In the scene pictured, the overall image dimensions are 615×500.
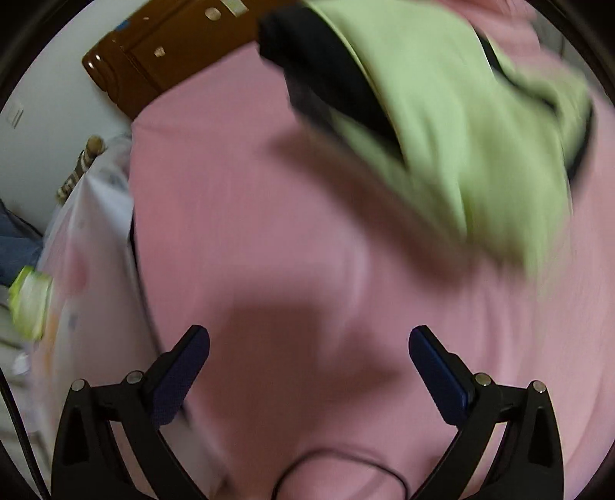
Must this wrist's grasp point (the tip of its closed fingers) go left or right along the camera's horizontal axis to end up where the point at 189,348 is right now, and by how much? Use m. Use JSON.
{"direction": "left", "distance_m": 0.051}

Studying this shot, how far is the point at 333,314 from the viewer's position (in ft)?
0.60

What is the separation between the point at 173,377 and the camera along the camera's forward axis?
0.241 ft

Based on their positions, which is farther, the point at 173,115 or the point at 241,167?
the point at 173,115

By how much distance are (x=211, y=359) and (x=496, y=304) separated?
0.26m

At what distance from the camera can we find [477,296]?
152 mm

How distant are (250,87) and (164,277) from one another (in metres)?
0.38

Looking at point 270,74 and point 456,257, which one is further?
point 270,74

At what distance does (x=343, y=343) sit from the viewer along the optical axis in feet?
0.56

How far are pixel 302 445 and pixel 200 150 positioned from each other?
0.40 m

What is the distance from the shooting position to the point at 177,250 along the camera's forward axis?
0.26 m

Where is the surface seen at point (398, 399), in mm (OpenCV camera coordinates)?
(69, 102, 144)

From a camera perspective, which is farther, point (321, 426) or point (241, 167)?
point (241, 167)

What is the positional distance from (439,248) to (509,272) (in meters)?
0.07

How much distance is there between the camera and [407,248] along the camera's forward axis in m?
0.18

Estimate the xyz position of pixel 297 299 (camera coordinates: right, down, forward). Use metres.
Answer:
(-0.007, 0.032, 0.196)

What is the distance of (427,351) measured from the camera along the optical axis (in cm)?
8.9

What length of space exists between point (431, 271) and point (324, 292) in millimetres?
90

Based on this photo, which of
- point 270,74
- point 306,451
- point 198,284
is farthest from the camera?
point 270,74

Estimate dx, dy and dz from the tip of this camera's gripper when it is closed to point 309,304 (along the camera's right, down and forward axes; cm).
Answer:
(0.4, 0.1, 6.1)

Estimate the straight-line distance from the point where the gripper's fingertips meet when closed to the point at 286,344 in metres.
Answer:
0.07

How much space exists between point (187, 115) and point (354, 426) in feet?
1.95

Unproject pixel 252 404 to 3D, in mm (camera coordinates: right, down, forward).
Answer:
(-45, 121, 172)

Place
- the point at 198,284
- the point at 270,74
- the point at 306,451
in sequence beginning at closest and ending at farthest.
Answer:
1. the point at 306,451
2. the point at 198,284
3. the point at 270,74

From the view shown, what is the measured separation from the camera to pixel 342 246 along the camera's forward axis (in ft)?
0.66

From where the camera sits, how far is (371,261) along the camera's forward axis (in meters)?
0.19

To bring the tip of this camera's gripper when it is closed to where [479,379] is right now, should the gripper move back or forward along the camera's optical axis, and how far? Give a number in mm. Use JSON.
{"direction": "back", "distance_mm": 70}
